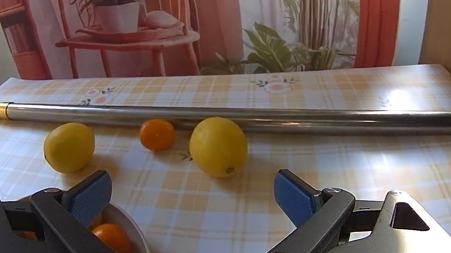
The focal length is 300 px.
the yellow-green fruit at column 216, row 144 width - 5.7 cm.
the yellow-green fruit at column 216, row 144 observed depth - 26.4 cm.
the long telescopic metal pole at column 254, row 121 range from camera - 32.3 cm.
